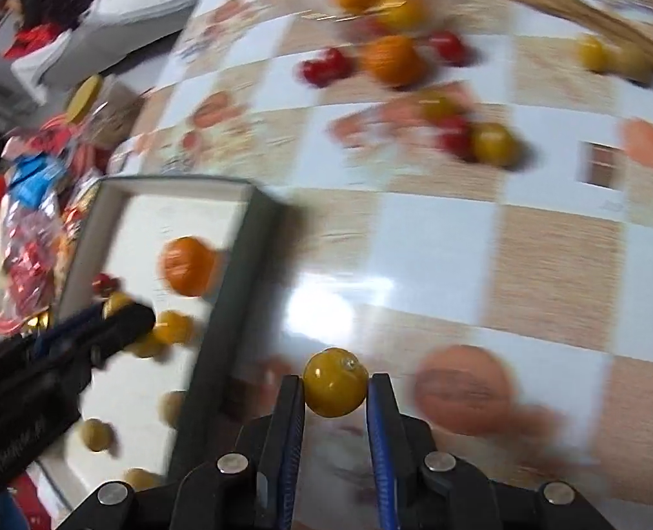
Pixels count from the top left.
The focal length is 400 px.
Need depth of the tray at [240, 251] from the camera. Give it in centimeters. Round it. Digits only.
22
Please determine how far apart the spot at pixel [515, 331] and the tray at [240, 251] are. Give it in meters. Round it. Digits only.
0.15
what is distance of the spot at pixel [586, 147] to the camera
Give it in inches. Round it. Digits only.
7
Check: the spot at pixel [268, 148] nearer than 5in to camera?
No
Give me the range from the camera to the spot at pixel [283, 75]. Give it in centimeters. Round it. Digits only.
29
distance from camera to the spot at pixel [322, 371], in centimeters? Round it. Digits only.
12
